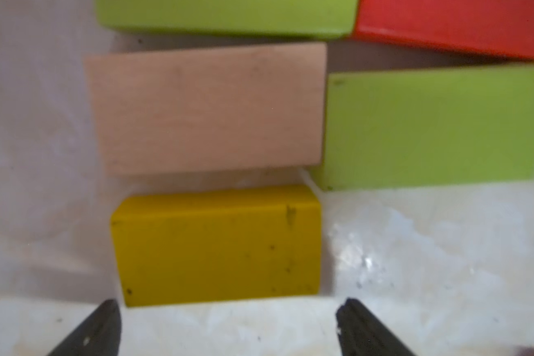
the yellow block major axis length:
6.1 cm.
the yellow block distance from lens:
8.2 cm.
